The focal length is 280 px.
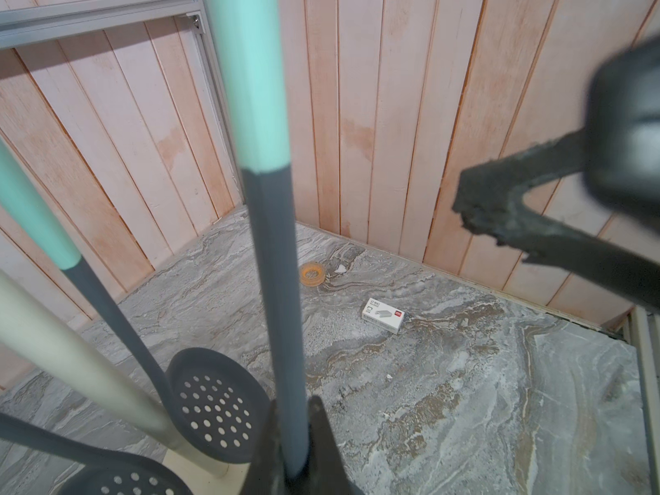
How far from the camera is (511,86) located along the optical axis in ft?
1.197

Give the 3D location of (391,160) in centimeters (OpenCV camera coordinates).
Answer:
(10.2, -13.8, 49.1)

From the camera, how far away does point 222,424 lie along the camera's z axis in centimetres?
19.4

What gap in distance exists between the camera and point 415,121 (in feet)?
1.439

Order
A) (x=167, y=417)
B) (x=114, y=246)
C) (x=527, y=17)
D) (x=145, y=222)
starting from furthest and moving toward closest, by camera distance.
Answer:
(x=145, y=222)
(x=114, y=246)
(x=527, y=17)
(x=167, y=417)

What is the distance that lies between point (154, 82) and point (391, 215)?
481 millimetres

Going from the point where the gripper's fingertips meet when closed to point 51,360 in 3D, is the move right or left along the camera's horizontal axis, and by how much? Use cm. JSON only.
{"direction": "left", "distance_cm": 11.5}

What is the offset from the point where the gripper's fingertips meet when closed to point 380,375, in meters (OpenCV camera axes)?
(0.074, 0.105, 0.275)

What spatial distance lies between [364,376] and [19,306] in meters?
0.346

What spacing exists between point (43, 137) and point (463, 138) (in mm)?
593

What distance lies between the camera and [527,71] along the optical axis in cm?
35.1

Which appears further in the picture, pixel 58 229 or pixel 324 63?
pixel 324 63

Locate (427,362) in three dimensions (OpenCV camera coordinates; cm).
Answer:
(12.7, 14.4, 38.2)

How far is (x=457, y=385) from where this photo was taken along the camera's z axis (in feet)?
1.183

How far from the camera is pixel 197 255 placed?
1.768ft

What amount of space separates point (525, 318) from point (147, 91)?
68.7 centimetres

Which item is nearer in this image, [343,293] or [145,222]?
[343,293]

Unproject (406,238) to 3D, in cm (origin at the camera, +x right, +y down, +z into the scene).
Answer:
(14.6, -1.6, 56.0)

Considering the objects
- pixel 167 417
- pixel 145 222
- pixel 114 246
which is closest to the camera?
pixel 167 417

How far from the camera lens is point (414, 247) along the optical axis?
561mm

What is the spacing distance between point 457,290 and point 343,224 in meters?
0.260

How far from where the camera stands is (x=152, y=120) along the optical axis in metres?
0.470

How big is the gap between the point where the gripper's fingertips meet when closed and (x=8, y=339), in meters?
0.120

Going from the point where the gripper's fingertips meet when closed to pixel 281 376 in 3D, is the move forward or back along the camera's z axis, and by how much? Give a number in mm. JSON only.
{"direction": "back", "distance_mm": 38}

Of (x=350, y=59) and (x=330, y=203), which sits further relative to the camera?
(x=330, y=203)

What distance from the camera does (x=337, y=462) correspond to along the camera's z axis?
6.6cm

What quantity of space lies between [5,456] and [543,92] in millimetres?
774
